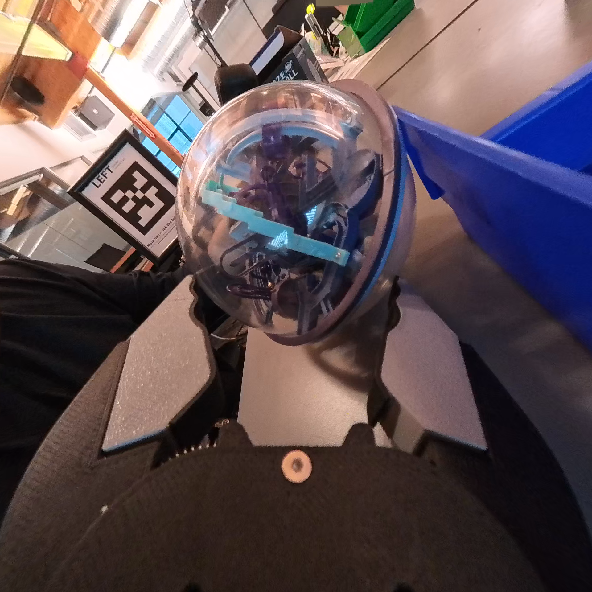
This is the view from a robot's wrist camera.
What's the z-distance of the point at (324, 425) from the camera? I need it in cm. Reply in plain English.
Roughly 16.1 cm from the viewpoint.
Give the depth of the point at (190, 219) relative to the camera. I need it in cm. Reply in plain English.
It's about 12.6 cm away.
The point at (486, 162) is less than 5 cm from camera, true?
Nope
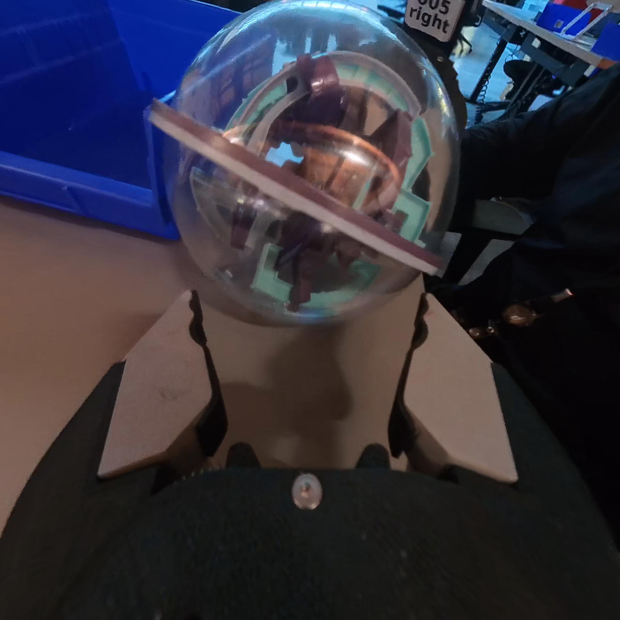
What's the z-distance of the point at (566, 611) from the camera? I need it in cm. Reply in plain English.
Roughly 4.0 cm from the viewpoint.
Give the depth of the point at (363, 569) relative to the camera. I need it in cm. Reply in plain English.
It's about 4.1 cm away.
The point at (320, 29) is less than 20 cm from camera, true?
Yep
